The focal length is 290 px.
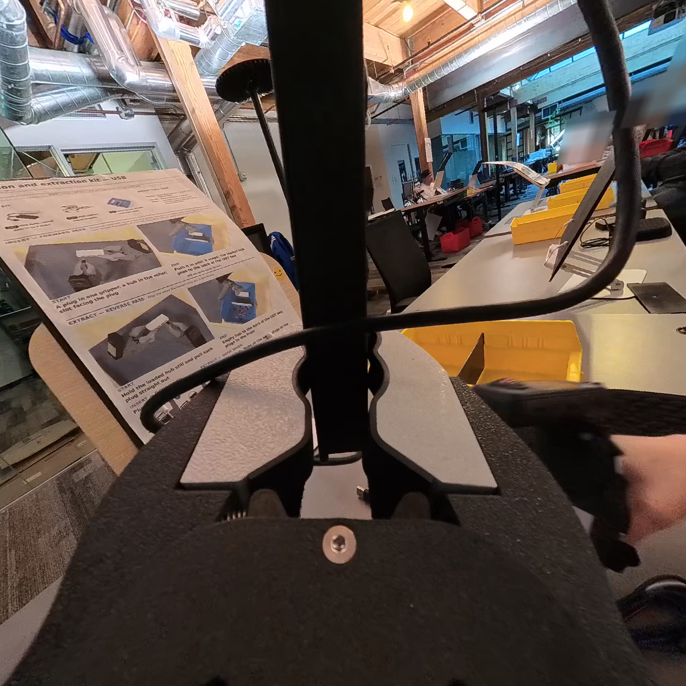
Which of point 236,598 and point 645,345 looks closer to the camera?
point 236,598

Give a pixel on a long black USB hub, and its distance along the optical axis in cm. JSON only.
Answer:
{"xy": [319, 167], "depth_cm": 7.2}

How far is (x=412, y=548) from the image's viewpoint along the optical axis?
4.9cm

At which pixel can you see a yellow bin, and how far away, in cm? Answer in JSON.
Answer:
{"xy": [493, 349], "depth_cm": 55.6}

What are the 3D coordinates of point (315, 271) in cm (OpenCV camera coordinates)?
(-0.8, -2.1, 8.4)

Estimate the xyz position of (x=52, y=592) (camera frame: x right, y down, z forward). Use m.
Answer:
(-0.401, 0.344, 0.397)

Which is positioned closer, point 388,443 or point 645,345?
point 388,443

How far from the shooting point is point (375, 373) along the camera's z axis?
10.4 centimetres

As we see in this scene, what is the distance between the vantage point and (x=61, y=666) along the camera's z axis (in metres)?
0.038

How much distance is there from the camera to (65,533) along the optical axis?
1.501 m

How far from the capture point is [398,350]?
0.106 meters

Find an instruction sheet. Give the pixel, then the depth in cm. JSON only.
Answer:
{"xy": [130, 282], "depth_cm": 36.7}

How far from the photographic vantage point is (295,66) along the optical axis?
0.207 ft

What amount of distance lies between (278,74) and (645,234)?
59.62 inches

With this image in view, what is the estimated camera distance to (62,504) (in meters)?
1.727

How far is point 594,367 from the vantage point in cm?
50.3

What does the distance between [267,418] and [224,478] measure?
0.018 m

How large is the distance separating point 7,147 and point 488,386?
422.2cm

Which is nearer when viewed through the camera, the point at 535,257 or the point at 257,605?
the point at 257,605

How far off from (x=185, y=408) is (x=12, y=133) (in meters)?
4.232
